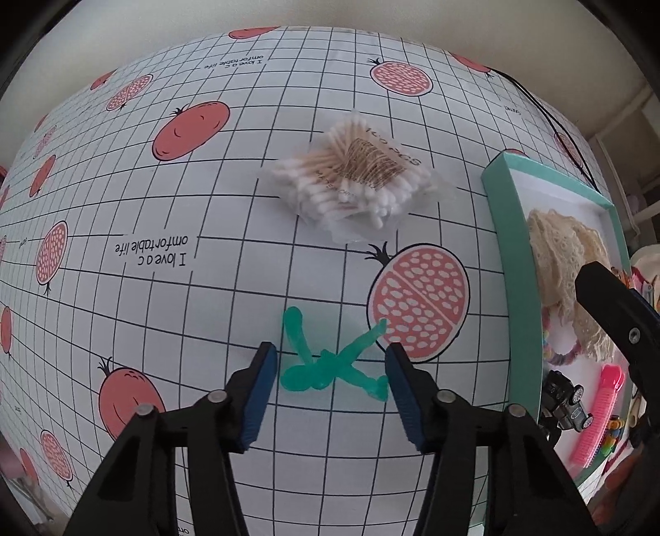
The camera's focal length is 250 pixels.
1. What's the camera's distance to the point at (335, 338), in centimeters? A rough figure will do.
I'd say 13 cm.
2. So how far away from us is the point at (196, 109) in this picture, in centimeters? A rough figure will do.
It's roughly 16 cm from the lens.
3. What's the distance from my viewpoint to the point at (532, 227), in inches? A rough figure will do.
That's 4 in.
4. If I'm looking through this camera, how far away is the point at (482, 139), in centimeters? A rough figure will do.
Its depth is about 17 cm.
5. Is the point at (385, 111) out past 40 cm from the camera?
No
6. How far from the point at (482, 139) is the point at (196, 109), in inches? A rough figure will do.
About 10 in.
